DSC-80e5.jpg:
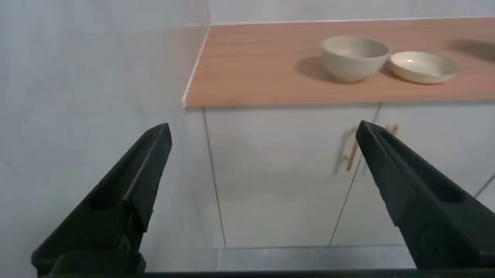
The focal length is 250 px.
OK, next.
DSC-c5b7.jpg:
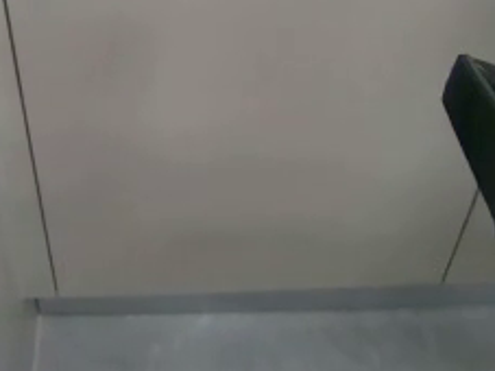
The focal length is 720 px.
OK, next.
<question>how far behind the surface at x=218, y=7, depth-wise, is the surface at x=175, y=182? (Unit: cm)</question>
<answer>11.7</answer>
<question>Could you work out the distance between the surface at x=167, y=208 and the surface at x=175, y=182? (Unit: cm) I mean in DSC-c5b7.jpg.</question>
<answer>3.9</answer>
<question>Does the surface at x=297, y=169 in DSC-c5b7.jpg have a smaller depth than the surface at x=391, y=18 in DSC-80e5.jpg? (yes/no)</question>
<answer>Yes</answer>
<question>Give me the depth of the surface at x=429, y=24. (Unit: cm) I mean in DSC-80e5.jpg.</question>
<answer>89.7</answer>
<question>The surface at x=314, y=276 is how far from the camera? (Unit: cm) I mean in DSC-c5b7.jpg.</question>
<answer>78.1</answer>
